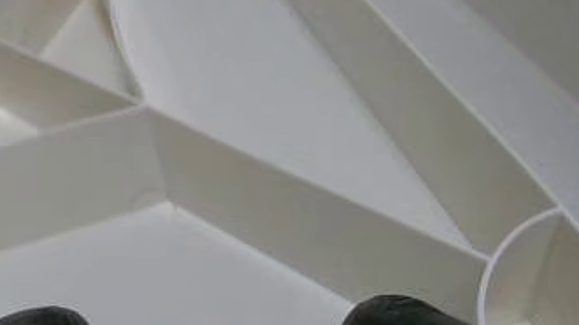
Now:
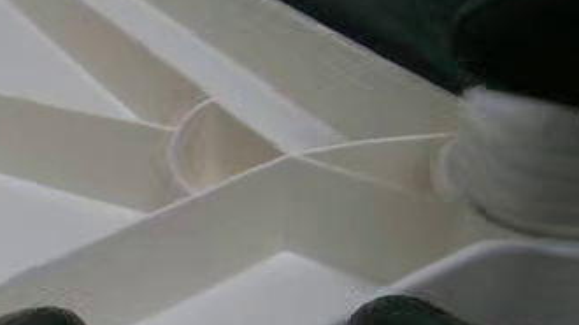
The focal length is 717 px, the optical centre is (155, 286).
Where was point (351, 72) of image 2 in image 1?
out of view
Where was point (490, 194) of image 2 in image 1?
out of view
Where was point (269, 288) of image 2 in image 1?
out of view
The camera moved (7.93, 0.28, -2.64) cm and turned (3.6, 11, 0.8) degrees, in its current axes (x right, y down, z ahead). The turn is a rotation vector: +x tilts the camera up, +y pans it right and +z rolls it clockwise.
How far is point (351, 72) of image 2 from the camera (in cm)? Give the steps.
Same point in image 1: out of view, so can't triangulate
Depth ≈ 14.3 cm
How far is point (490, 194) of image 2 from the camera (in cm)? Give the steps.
Same point in image 1: out of view, so can't triangulate
Depth ≈ 10.0 cm
